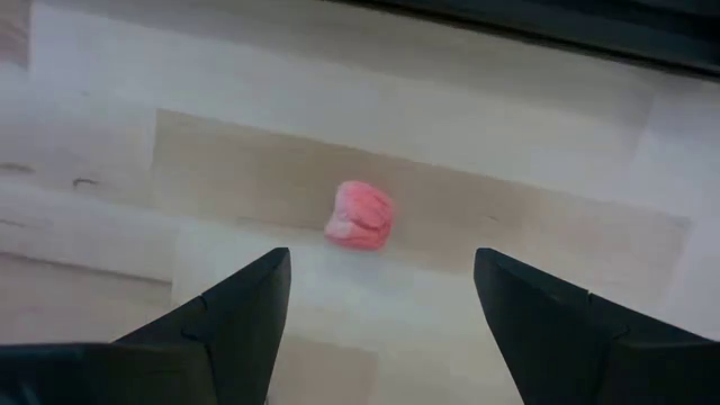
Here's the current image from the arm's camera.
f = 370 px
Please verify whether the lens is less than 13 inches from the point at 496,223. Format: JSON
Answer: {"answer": true}
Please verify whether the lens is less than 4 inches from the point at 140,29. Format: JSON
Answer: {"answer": false}
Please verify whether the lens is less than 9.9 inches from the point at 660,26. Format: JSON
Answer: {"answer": true}
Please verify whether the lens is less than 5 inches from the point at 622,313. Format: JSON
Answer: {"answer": true}
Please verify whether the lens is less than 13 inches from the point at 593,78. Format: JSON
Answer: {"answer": true}
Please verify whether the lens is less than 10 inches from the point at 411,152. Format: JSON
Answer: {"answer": true}
